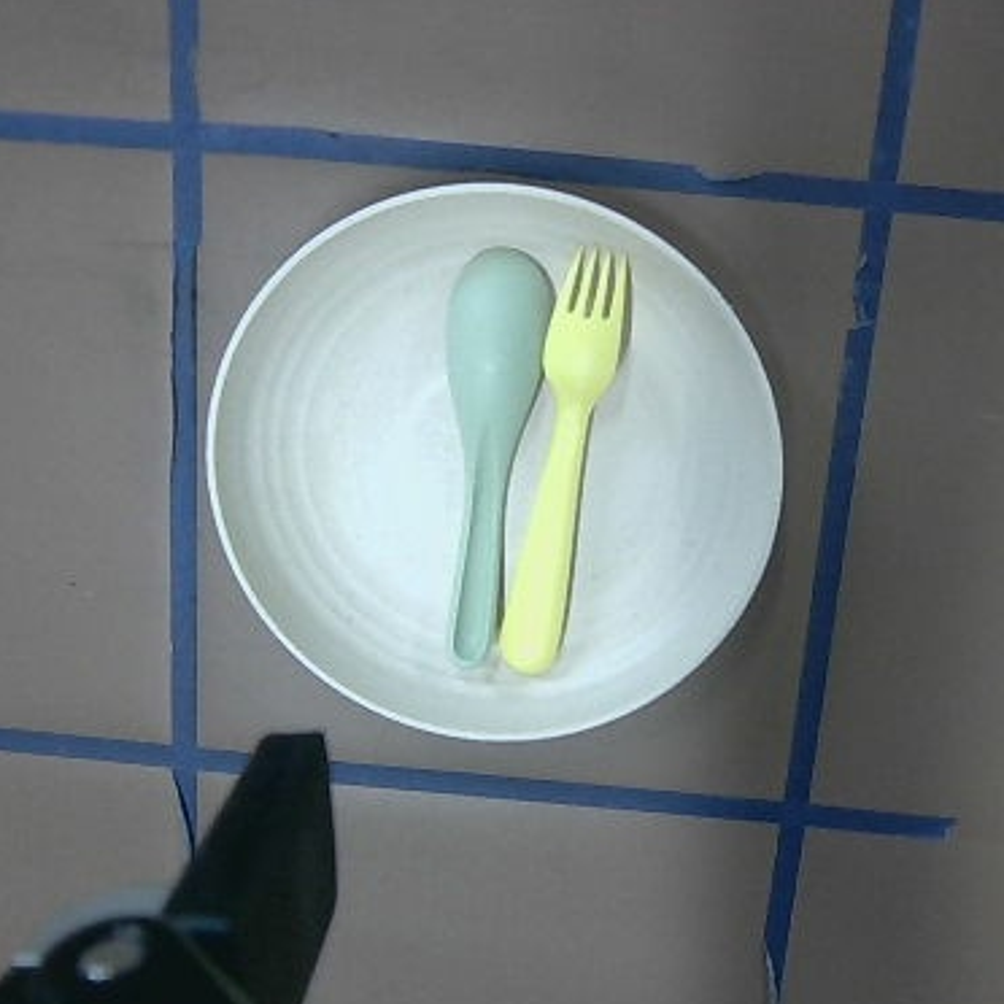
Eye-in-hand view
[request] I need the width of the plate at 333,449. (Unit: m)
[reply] 0.198 m
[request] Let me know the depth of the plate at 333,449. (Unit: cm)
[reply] 45.7 cm
